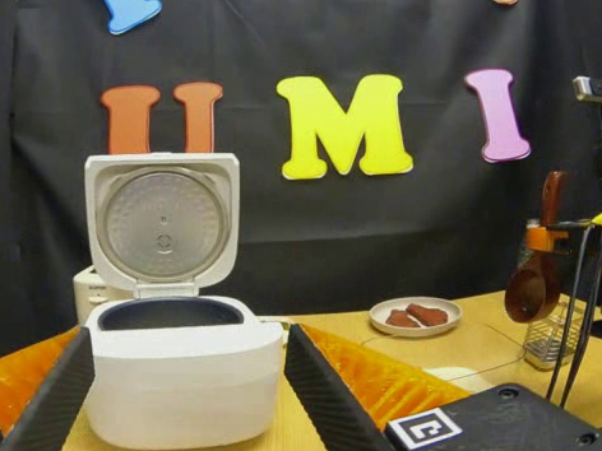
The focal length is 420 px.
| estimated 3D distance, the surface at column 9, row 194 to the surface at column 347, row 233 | 935 mm |
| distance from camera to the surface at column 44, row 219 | 963 mm |
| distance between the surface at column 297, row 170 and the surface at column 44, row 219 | 723 mm |
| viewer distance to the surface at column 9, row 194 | 898 mm |
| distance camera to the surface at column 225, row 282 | 1061 mm |
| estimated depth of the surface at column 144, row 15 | 948 mm |
